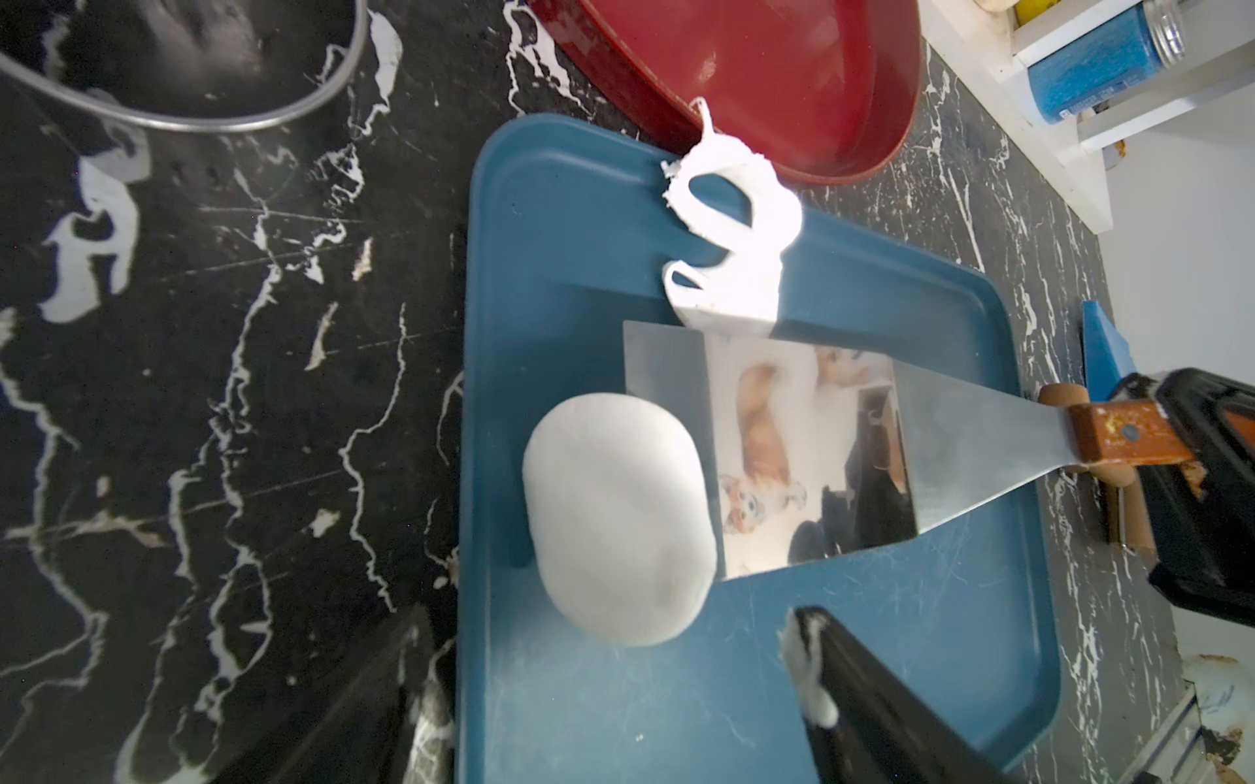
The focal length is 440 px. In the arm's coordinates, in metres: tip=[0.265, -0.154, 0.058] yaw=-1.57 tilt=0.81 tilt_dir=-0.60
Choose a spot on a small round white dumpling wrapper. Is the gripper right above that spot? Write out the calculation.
Small round white dumpling wrapper: at (612, 466)
Spot straight below the gripper: (535, 581)
Offset right in the image ~ 0.004 m
Offset up in the image ~ 0.033 m
Image right, in the arm's axes = (cos(yaw), sin(yaw)) = (cos(-1.57), sin(-1.57)) = (0.001, -1.000)
Image up, in the arm's axes = (-sin(yaw), cos(yaw)) = (1.000, 0.001)
Move = offset right * image right + offset up * image up = 0.004 * (0.001, -1.000) + 0.033 * (1.000, 0.001) = (0.033, -0.004) m
Target = tip + move = (0.265, -0.154) + (0.033, -0.004) = (0.298, -0.158) m
Distance to move = sqrt(0.033**2 + (-0.004)**2) = 0.033 m
Lined up (within 0.02 m)? 0.033 >= 0.02, so no
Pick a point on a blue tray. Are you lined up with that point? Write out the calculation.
Blue tray: at (572, 709)
Spot straight below the gripper: (535, 581)
Offset right in the image ~ 0.013 m
Offset up in the image ~ -0.036 m
Image right, in the arm's axes = (cos(yaw), sin(yaw)) = (cos(-1.57), sin(-1.57)) = (0.001, -1.000)
Image up, in the arm's axes = (-sin(yaw), cos(yaw)) = (1.000, 0.001)
Move = offset right * image right + offset up * image up = 0.013 * (0.001, -1.000) + (-0.036) * (1.000, 0.001) = (-0.036, -0.013) m
Target = tip + move = (0.265, -0.154) + (-0.036, -0.013) = (0.229, -0.167) m
Distance to move = sqrt((-0.036)**2 + (-0.013)**2) = 0.038 m
Lined up (within 0.02 m)? 0.038 >= 0.02, so no
